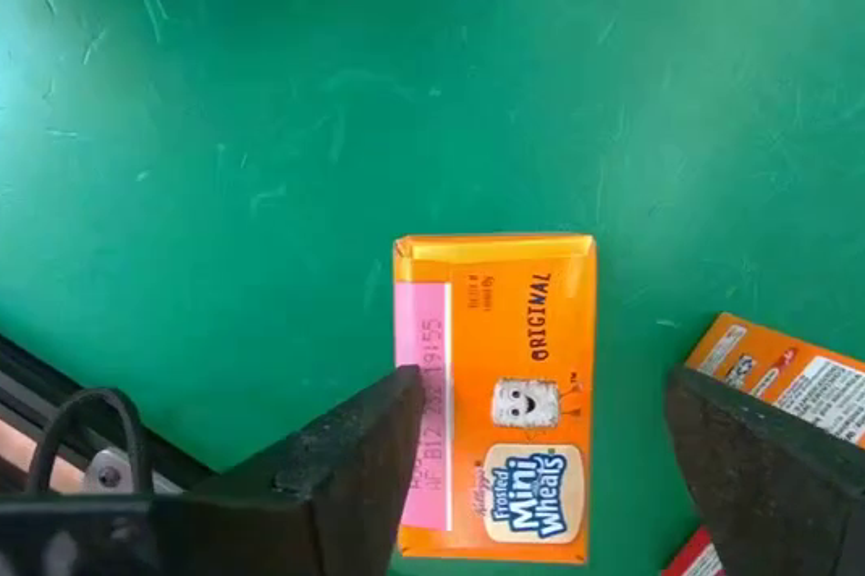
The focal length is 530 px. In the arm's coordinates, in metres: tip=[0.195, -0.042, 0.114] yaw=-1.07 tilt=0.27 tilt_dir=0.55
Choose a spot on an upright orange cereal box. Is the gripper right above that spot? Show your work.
Upright orange cereal box: at (497, 406)
Spot straight below the gripper: (546, 387)
Offset right in the image ≈ -0.010 m
Offset up in the image ≈ -0.005 m
Image right, in the arm's axes = (cos(yaw), sin(yaw)) = (cos(-1.07), sin(-1.07)) = (0.480, -0.877)
Image up, in the arm's axes = (-sin(yaw), cos(yaw)) = (0.877, 0.480)
Move = offset right × image right + offset up × image up = -0.010 × (0.480, -0.877) + (-0.005) × (0.877, 0.480) = (-0.009, 0.006) m
New position = tip + move = (0.195, -0.042) + (-0.009, 0.006) = (0.186, -0.036) m
Length of the move = √((-0.009)² + 0.006²) = 0.011 m
Lined up (within 0.02 m)? 0.011 < 0.02, so yes
